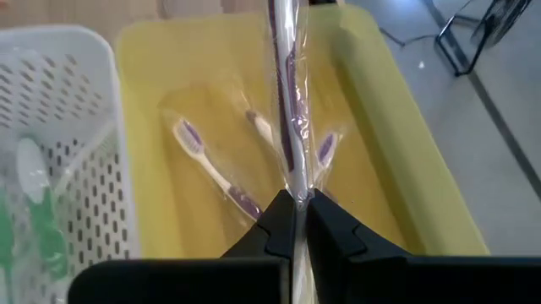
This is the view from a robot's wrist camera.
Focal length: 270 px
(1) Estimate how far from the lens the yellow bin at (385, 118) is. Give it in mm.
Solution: I'd say 228 mm.
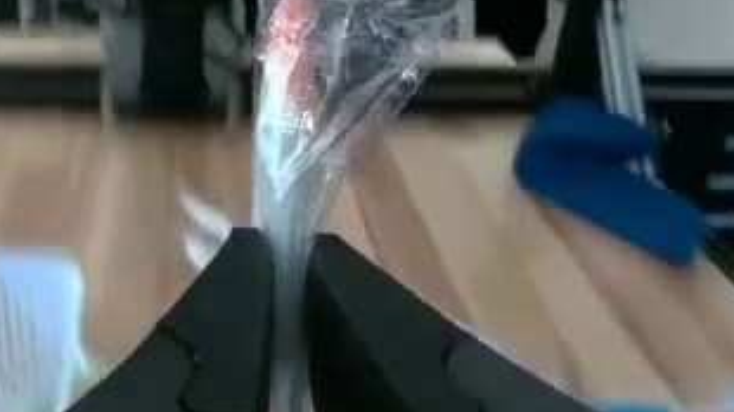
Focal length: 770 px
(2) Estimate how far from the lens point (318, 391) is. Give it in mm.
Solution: I'd say 92 mm.
